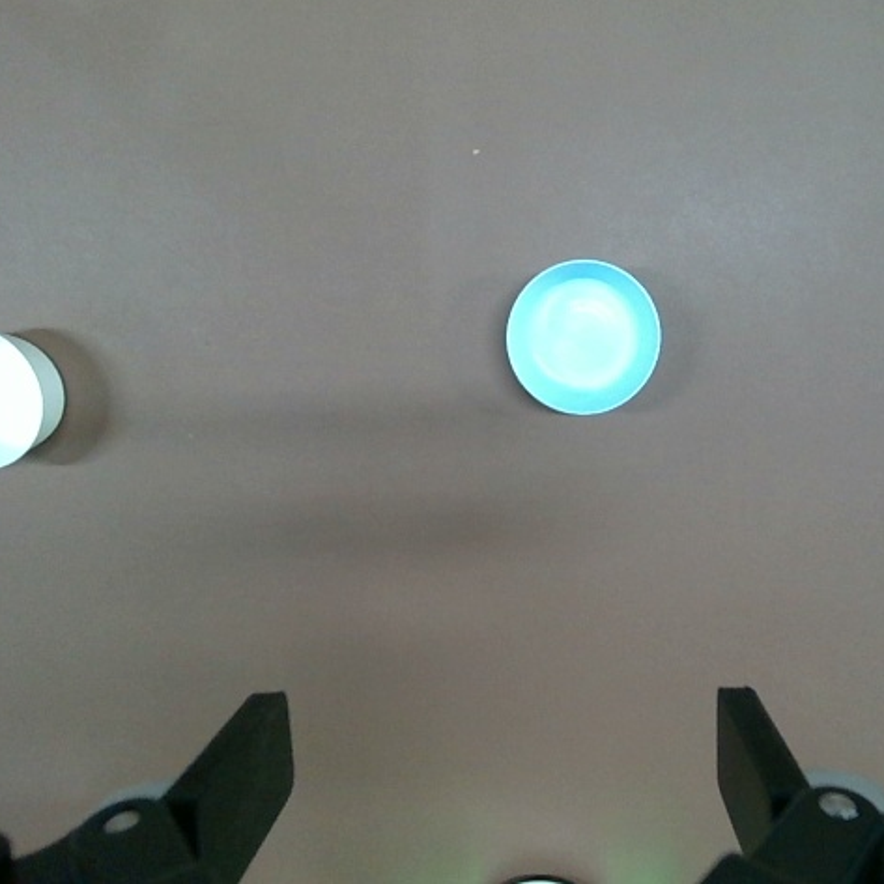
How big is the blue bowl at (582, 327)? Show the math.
True span ≈ 12.1 cm
Edges: (584, 260), (584, 413)
Span in the image = 413 - 260 = 153 px
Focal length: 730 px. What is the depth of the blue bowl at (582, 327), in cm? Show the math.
Depth = focal length · true span / span in the image = 730 · 12.1 / 153 = 57.7 cm
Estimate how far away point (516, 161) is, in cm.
57.8
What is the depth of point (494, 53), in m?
0.564
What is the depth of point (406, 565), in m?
0.645
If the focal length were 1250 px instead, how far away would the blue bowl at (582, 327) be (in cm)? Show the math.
Depth = focal length · true span / span in the image = 1250 · 12.1 / 153 = 98.9 cm
